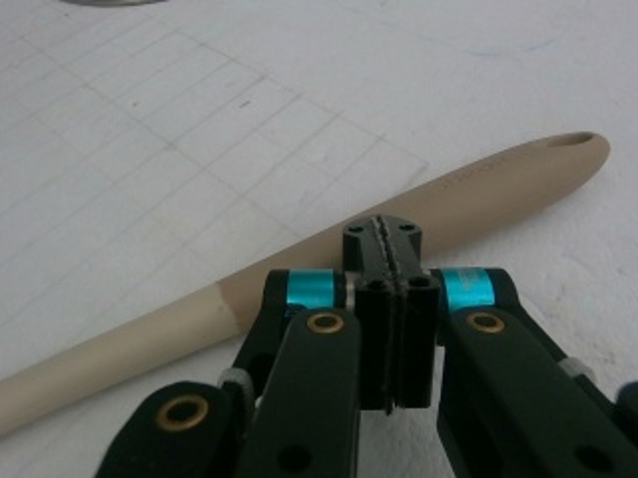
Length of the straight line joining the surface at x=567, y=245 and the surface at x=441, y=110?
Just about 66 mm.
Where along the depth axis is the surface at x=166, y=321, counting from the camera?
Its depth is about 97 mm.
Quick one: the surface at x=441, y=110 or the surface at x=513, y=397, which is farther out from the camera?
The more distant is the surface at x=441, y=110.
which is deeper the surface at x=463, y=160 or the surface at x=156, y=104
It would be the surface at x=156, y=104.
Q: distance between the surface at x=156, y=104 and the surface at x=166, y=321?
~107 mm
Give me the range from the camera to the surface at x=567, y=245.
The depth is 122 mm.
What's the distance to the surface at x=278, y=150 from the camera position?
Looks like 152 mm.
